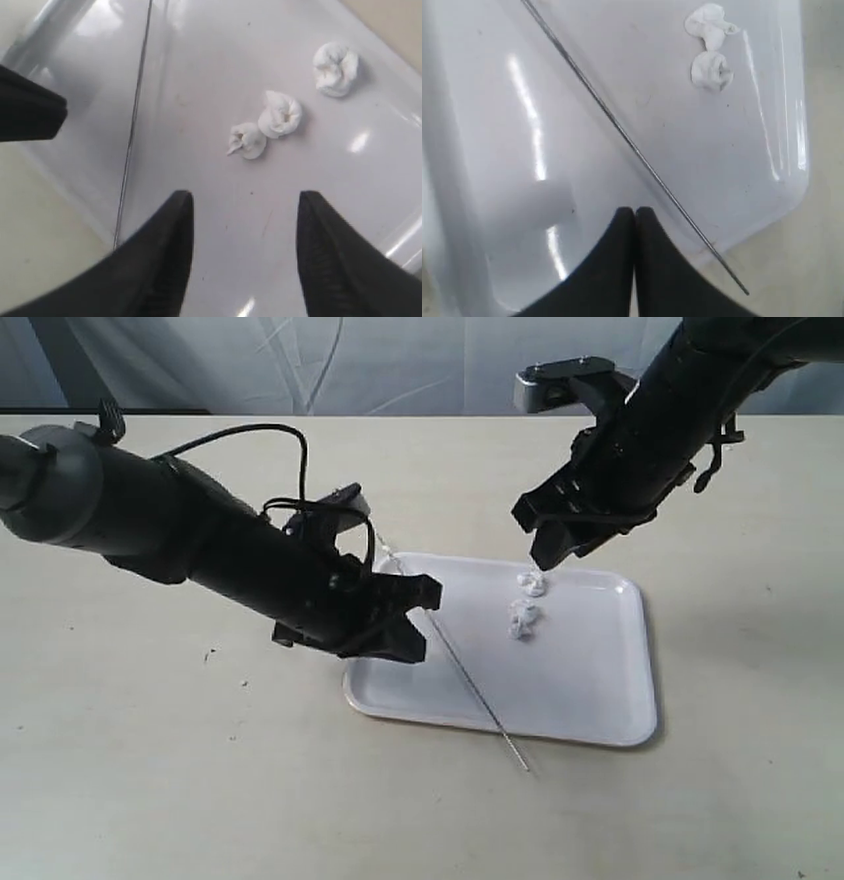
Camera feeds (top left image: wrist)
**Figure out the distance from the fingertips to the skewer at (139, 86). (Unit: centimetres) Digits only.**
14

